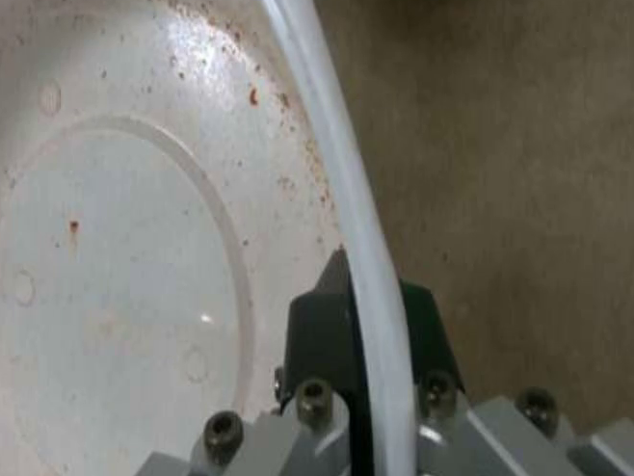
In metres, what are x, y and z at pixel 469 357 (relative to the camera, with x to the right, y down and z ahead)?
(0.235, 0.138, 0.719)

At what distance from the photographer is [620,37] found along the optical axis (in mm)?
612

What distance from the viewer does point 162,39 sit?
166 millimetres

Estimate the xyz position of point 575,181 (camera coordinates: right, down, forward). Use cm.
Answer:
(35.7, -5.8, 64.7)

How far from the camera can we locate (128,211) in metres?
0.173

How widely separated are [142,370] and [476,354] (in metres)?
0.631

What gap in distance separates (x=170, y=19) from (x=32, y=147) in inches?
2.66

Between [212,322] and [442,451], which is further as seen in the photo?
[212,322]

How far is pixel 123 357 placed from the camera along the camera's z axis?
0.576ft

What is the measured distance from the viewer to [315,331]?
0.110 meters

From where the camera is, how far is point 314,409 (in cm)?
9.0

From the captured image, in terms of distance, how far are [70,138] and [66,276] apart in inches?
1.55

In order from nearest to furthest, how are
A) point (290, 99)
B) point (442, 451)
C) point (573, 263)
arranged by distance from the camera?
point (442, 451) → point (290, 99) → point (573, 263)

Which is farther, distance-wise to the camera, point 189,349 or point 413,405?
point 189,349

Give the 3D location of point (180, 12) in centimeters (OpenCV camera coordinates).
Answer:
(-4.7, -5.9, 16.3)

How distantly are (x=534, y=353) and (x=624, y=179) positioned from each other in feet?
0.704

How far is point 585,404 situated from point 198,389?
662 mm

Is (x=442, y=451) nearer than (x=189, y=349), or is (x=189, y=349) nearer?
(x=442, y=451)

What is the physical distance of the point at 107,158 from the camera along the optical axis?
17.4 cm

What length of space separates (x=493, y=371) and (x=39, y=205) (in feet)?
2.185

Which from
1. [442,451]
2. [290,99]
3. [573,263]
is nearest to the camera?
[442,451]

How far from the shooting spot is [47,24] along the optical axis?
0.170 meters

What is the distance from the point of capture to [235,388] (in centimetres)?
16.8
